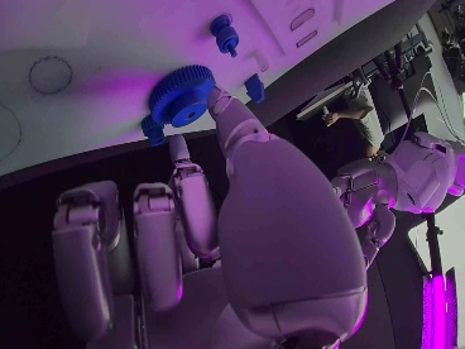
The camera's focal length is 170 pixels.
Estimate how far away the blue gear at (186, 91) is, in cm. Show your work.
Actual size ~ 5.6 cm
Edge pixels: (156, 122), (209, 69)
Apparent size = sqrt((209 - 156)**2 + (122 - 69)**2) = 75 px
Distance = focal length * actual size / apparent size = 170 * 5.6 / 75 = 12.7 cm
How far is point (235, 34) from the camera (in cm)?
9.3
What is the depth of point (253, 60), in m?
0.157
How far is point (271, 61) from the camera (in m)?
0.175
